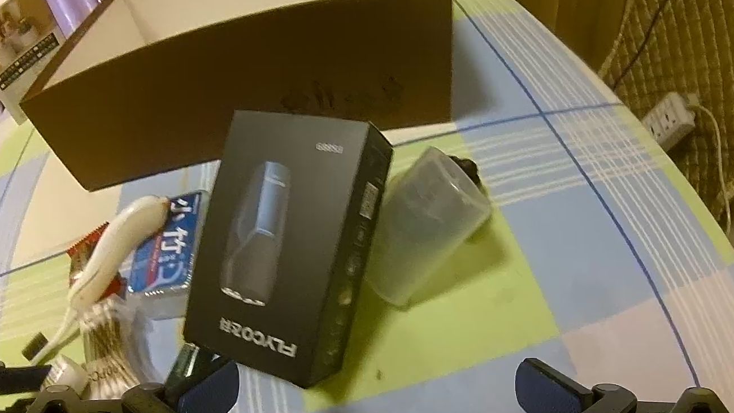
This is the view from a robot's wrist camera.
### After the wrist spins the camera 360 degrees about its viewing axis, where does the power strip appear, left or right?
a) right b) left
a)

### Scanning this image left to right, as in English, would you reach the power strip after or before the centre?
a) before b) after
b)

